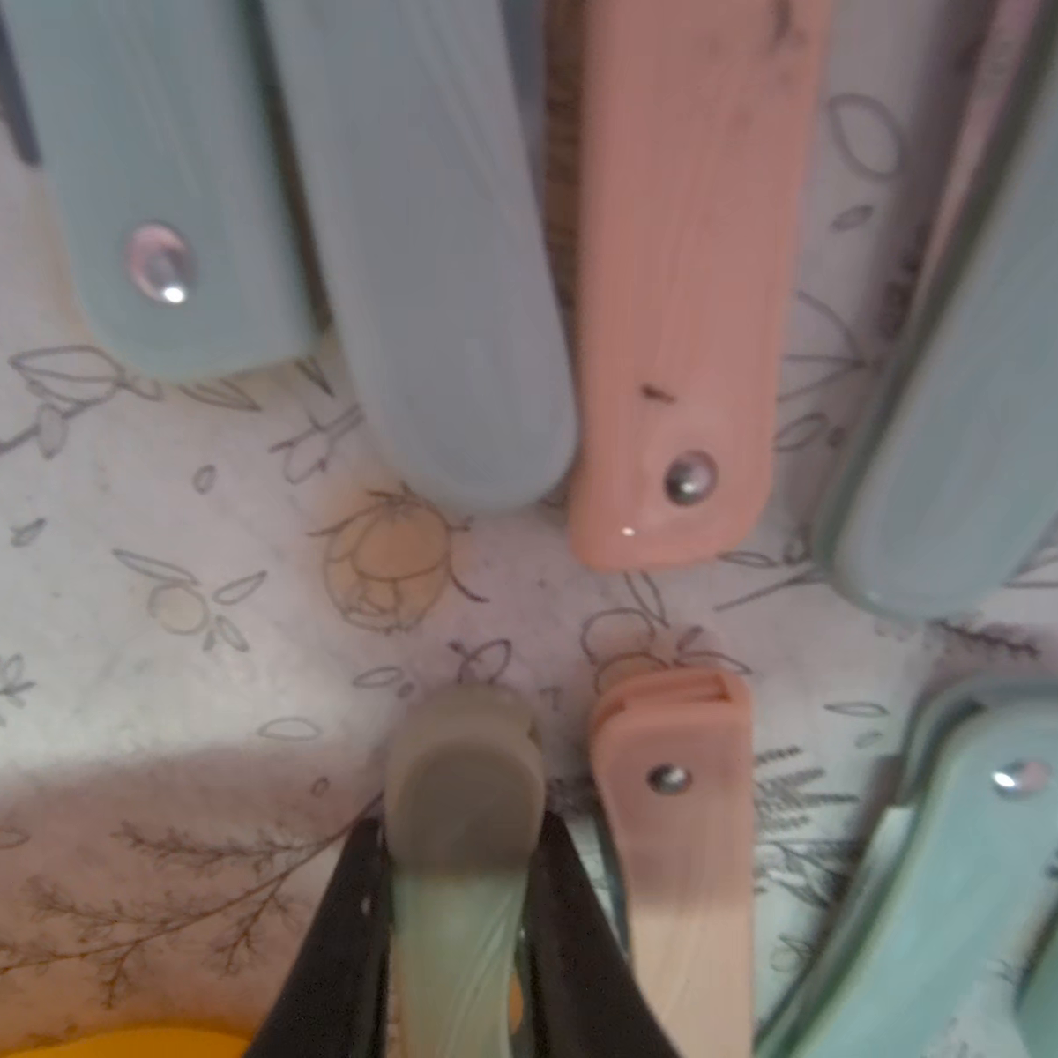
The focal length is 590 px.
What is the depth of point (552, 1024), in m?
0.06
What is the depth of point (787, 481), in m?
0.07
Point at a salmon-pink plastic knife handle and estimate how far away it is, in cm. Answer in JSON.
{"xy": [673, 721], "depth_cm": 8.0}
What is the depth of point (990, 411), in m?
0.06
